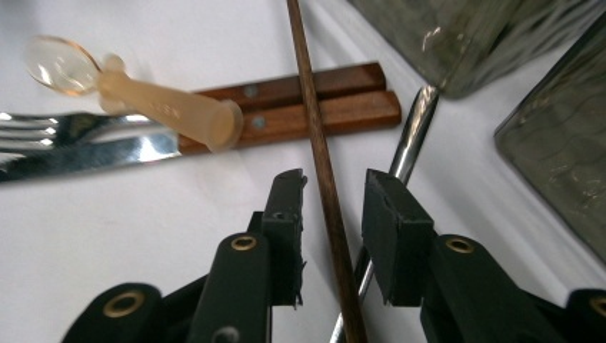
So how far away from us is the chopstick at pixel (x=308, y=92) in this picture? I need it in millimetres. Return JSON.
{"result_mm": 136}
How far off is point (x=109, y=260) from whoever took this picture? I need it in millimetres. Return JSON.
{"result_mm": 125}
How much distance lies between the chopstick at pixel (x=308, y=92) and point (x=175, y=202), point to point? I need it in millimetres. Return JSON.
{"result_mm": 75}
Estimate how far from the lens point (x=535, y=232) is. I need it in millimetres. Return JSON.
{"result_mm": 115}
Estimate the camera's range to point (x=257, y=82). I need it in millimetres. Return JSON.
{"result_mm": 143}
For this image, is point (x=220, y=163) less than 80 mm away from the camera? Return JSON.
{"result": false}
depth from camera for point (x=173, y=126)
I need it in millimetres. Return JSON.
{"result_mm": 124}
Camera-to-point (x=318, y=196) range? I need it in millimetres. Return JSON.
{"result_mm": 128}
